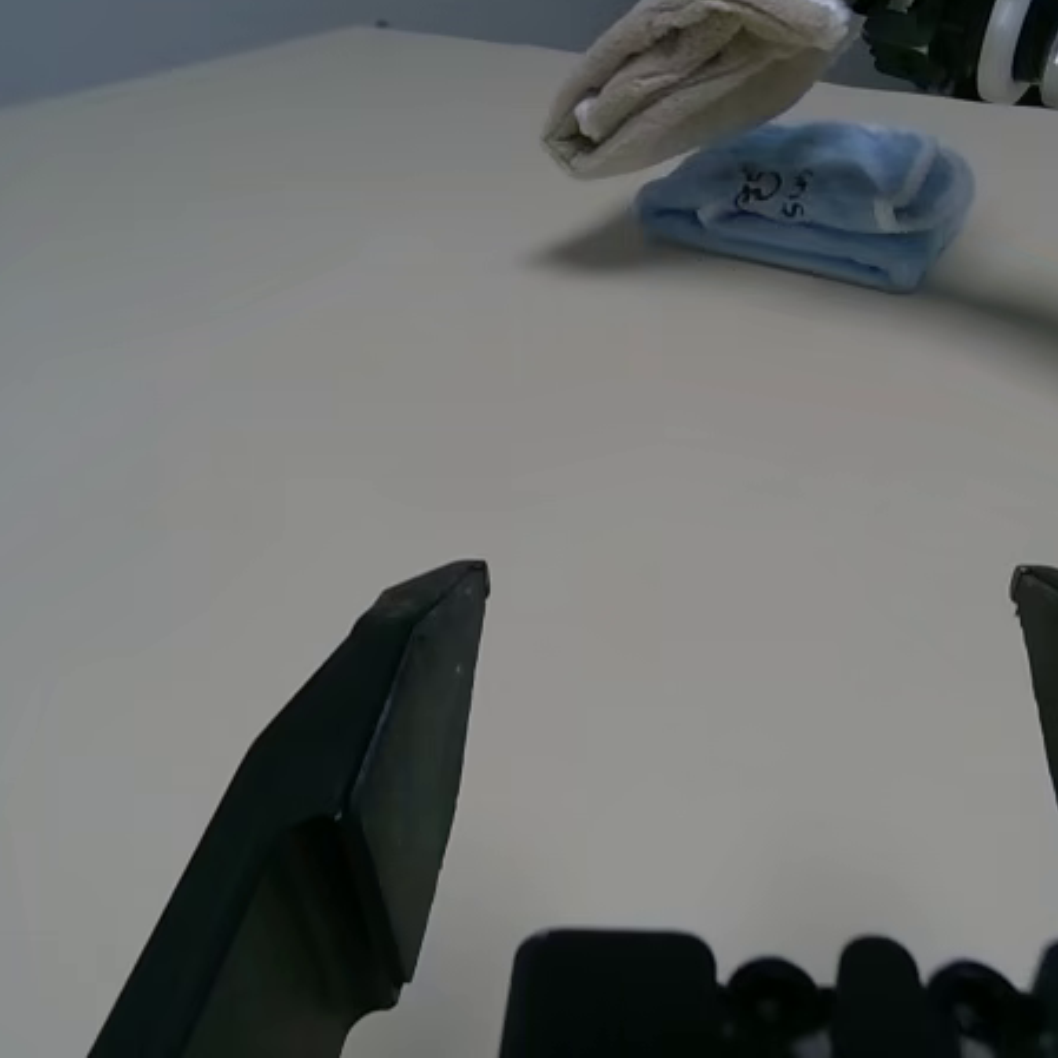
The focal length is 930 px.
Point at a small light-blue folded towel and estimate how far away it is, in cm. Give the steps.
Position in the image: (816, 187)
Opposite edges: (684, 164), (960, 224)
Span in the image = √((960 − 684)² + (224 − 164)²) = 282 px
True span ≈ 14.9 cm
Distance from the camera = focal length × true span ÷ span in the image = 930 × 14.9 ÷ 282 = 49.1 cm
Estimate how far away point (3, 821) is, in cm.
25.1
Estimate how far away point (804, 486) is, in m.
0.358
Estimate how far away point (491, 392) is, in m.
0.423
